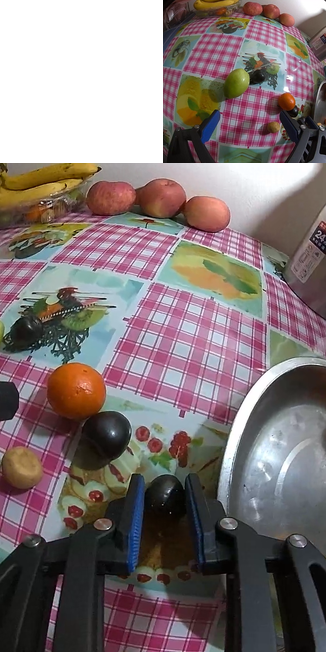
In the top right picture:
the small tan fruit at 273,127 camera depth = 4.5 inches
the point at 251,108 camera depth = 5.5 inches
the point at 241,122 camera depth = 5.1 inches
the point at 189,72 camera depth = 5.6 inches
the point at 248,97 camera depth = 5.7 inches
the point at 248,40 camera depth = 7.2 inches
